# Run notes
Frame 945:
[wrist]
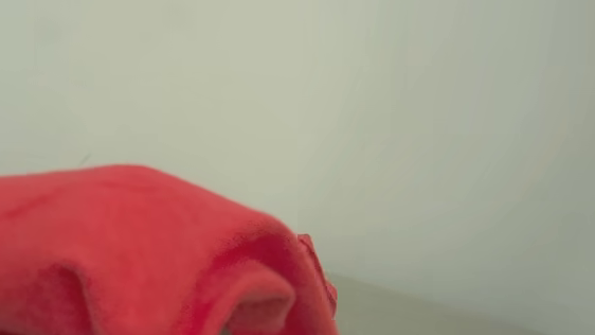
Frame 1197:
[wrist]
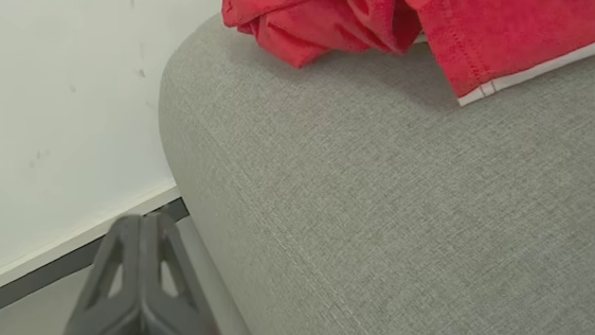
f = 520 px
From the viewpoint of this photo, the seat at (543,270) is 0.235 m away.
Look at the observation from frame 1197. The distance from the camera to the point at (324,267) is 0.286 m.
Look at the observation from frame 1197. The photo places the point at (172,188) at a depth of 0.762 m.
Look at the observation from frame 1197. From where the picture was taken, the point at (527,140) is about 0.280 m away.
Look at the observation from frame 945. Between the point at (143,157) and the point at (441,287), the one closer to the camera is the point at (143,157).
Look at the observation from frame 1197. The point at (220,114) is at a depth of 0.408 m.
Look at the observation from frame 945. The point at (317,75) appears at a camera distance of 0.729 m.
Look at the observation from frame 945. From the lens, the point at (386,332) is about 0.577 m away.
